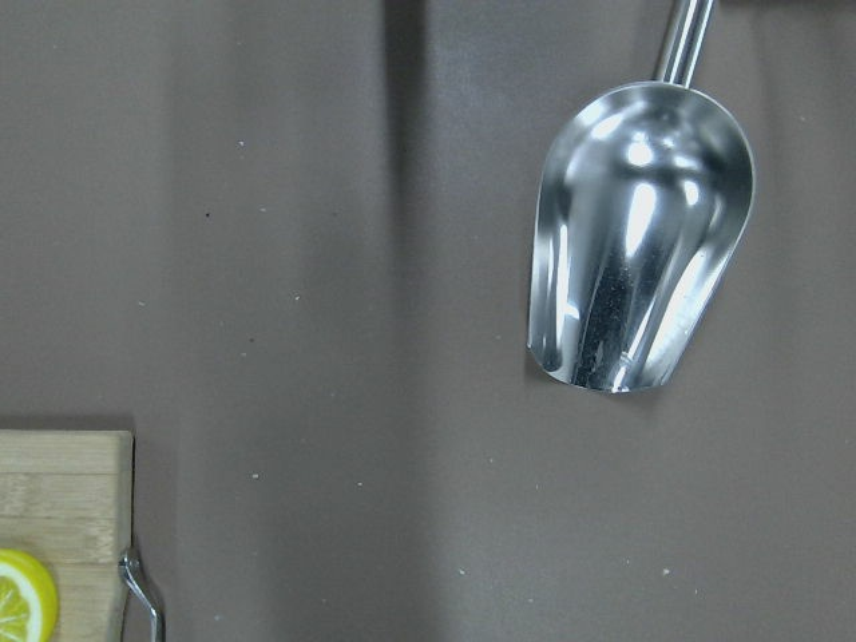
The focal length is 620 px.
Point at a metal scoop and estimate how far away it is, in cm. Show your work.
Location: (641, 241)
Edge pixels: (542, 177), (751, 211)
Span in pixels = sqrt((751 - 542)^2 + (211 - 177)^2) = 212 px
Real span: about 9.8 cm
Distance = focal length * real span / span in pixels = 620 * 9.8 / 212 = 28.7 cm
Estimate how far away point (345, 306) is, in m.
0.333
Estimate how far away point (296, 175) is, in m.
0.339
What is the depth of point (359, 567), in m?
0.323
